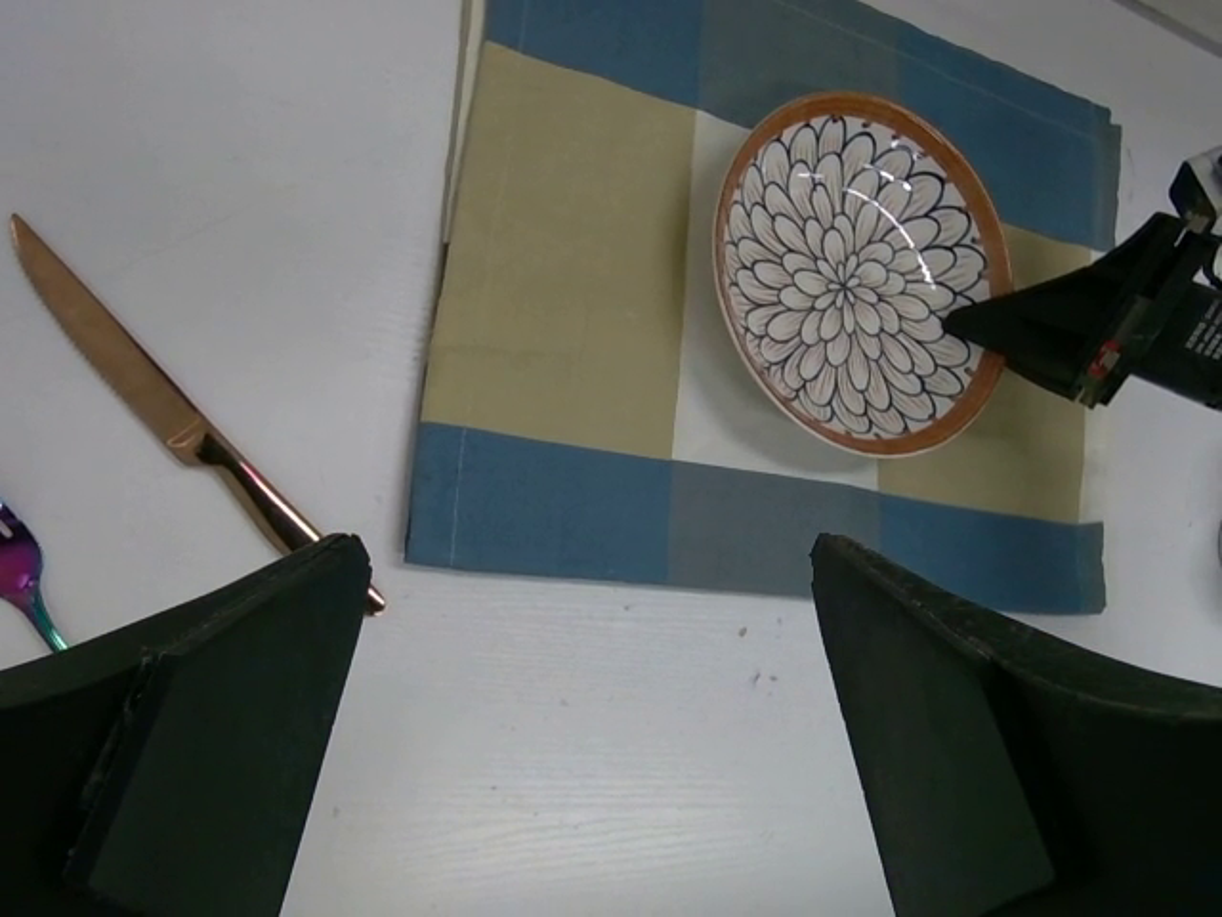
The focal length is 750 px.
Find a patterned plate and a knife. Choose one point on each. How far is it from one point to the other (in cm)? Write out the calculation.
Patterned plate: at (860, 230), depth ≈ 44.4 cm
Knife: at (111, 352), depth ≈ 30.3 cm
Offset in the image plane ≈ 36.5 cm
Depth offset = 44.4 - 30.3 = 14.1 cm
Total distance = sqrt(offset in the image plane^2 + depth offset^2) = sqrt(36.5^2 + 14.1^2) = 39.1 cm
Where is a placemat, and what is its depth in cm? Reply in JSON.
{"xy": [600, 440], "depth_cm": 37.9}
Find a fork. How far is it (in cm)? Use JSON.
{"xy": [20, 549], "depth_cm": 28.7}
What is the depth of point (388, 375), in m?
0.345
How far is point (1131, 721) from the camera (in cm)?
5.9
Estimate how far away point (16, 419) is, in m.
0.291
